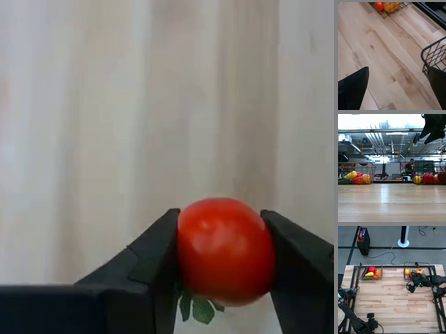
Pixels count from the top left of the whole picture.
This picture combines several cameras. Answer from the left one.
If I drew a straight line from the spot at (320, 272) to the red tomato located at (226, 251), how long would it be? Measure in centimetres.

Roughly 2.4 centimetres in a straight line.

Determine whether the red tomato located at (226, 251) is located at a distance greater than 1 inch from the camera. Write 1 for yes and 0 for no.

1

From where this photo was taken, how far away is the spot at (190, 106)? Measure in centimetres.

About 16.4 centimetres.

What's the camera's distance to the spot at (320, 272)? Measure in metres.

That's 0.060 metres.

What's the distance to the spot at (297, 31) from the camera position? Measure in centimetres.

Close to 15.4 centimetres.

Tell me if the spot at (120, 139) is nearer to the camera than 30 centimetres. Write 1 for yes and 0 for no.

1

